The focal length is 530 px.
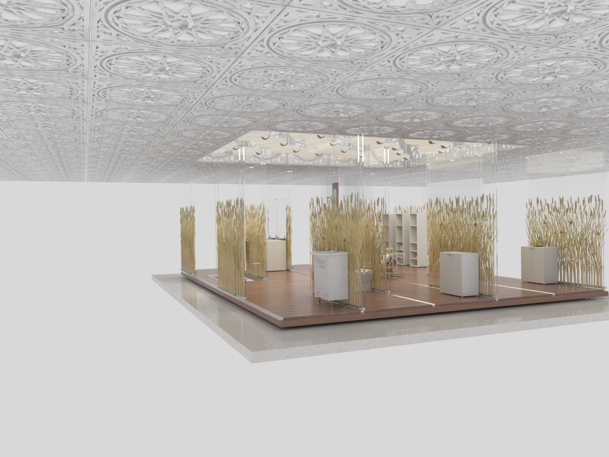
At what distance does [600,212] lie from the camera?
9.57 m

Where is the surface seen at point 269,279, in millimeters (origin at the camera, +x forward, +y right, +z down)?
(11793, -791, 1150)

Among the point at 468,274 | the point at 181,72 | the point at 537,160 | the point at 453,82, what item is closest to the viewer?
the point at 181,72

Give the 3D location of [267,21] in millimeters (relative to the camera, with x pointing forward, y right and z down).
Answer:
(3882, -269, -1526)

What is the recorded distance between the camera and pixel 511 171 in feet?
55.5

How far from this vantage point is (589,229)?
386 inches

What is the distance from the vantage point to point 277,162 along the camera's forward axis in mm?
13889

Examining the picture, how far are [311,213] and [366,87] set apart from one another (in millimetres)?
3584

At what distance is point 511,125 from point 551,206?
2.98 m

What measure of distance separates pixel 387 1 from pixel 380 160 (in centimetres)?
594

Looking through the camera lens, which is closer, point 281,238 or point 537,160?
point 537,160

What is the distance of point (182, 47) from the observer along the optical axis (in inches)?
175

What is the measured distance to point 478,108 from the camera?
7089mm

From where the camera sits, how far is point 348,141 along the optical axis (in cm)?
787

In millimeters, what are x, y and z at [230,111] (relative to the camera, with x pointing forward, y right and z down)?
(7070, -993, -1567)

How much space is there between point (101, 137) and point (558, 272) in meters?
8.97

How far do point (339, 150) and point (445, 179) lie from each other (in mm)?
2611

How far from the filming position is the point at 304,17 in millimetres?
3823

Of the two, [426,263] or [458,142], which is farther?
[426,263]

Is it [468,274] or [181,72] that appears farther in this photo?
[468,274]

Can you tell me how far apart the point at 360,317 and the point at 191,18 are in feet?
16.3

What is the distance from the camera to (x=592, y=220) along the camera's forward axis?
9735mm

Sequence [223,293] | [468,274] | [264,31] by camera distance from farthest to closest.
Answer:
[223,293]
[468,274]
[264,31]
